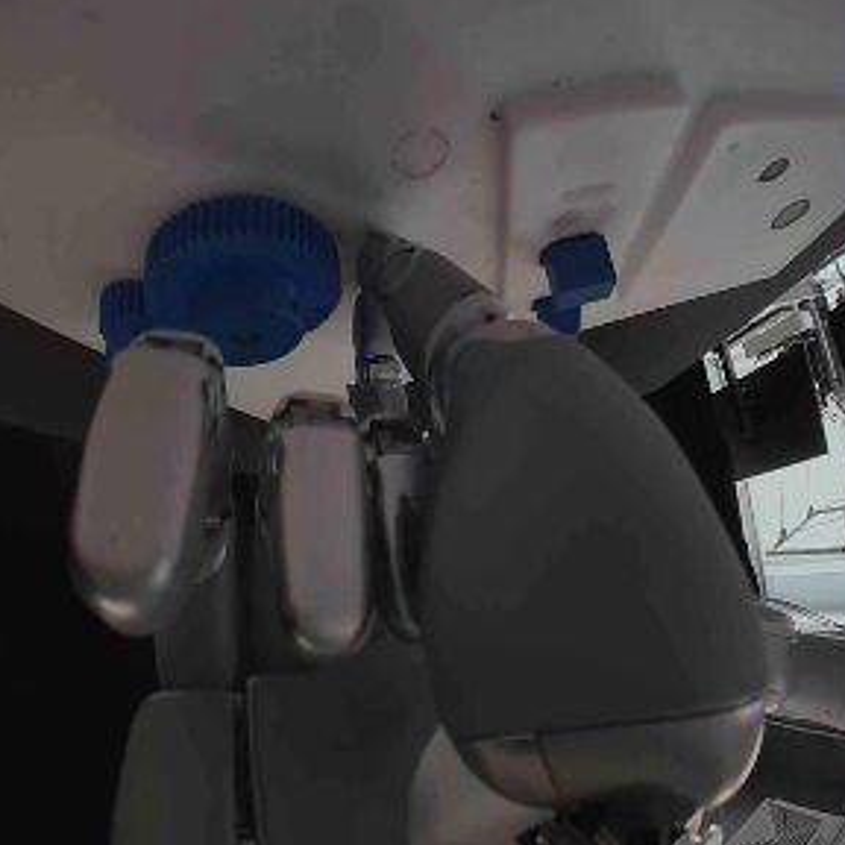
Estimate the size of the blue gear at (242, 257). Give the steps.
Real span ≈ 4.5 cm
Endpoints: (242, 195), (242, 365)
Span in the image = 365 − 195 = 170 px
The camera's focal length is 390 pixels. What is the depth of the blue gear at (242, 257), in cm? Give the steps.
Depth = focal length × real span ÷ span in the image = 390 × 4.5 ÷ 170 = 10.3 cm
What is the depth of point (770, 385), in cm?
122.3
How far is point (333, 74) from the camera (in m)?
0.068
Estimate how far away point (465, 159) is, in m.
0.099
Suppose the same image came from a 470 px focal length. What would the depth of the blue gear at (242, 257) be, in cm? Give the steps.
Depth = focal length × real span ÷ span in the image = 470 × 4.5 ÷ 170 = 12.4 cm
